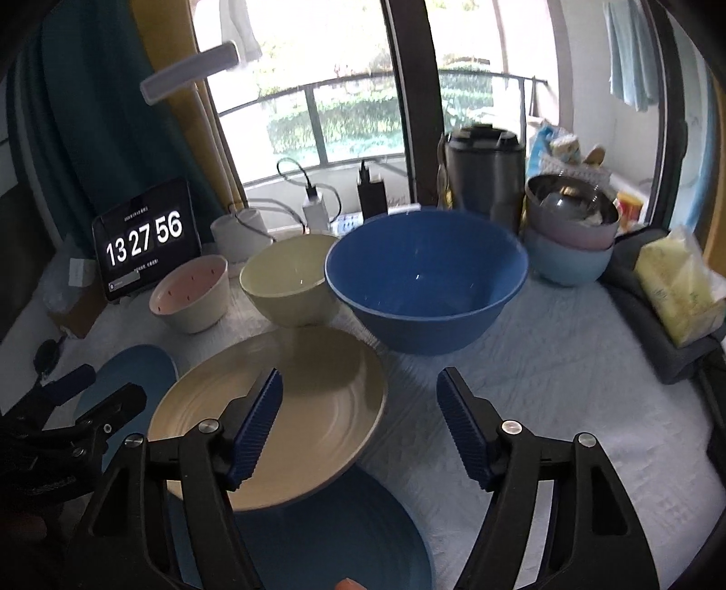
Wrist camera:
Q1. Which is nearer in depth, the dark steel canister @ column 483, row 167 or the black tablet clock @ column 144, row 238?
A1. The dark steel canister.

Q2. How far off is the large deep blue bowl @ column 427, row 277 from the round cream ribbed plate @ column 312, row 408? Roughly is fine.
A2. 176 mm.

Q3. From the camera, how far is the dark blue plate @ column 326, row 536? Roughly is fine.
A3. 129 mm.

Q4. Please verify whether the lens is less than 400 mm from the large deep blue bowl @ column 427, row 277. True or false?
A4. True.

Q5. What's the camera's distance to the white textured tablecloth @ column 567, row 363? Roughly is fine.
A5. 194 mm.

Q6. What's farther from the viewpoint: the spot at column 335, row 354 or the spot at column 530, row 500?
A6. The spot at column 335, row 354.

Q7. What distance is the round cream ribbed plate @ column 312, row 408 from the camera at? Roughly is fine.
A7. 209 mm.

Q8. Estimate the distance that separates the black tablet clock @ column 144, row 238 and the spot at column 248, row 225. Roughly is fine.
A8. 222 mm.

